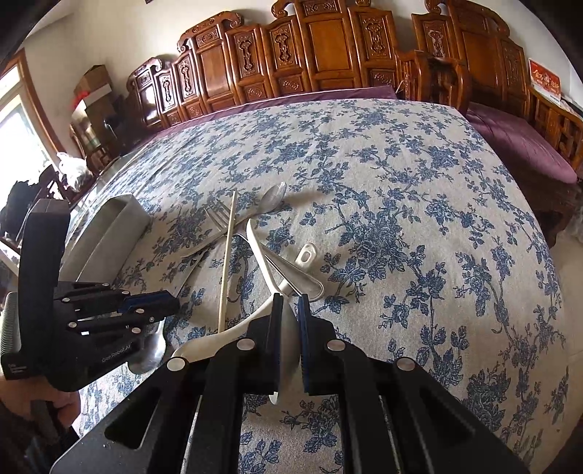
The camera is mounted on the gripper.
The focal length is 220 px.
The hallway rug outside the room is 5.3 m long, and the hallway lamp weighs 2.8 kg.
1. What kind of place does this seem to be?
It looks like a dining area, with a big table and carved wooden bench seating around it.
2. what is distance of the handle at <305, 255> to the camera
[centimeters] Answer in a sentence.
It's roughly 19.8 centimeters from the lens.
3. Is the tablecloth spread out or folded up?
Spread out
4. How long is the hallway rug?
5.3 m
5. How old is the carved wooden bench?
The photo can't tell me how old the bench is.
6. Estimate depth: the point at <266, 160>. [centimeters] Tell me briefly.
Somewhere near 33.0 centimeters.
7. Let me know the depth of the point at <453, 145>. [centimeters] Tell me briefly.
Estimated at 26.4 centimeters.
